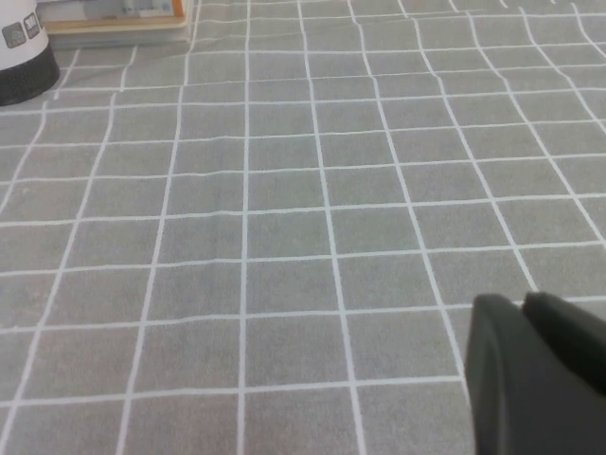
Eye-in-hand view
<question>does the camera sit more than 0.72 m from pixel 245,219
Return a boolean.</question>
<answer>False</answer>
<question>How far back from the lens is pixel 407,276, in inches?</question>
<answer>12.3 in</answer>
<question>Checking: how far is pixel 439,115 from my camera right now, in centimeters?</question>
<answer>42.7 cm</answer>
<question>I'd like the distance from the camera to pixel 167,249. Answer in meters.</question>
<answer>0.330 m</answer>
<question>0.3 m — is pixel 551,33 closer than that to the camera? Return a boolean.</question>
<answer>False</answer>
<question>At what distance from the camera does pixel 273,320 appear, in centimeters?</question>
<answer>29.1 cm</answer>
